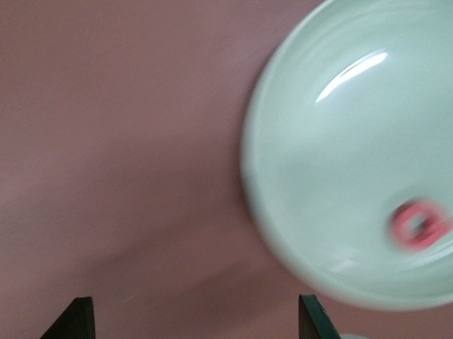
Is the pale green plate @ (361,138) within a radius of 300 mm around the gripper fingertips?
Yes.

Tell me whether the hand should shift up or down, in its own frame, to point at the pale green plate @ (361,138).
Up.

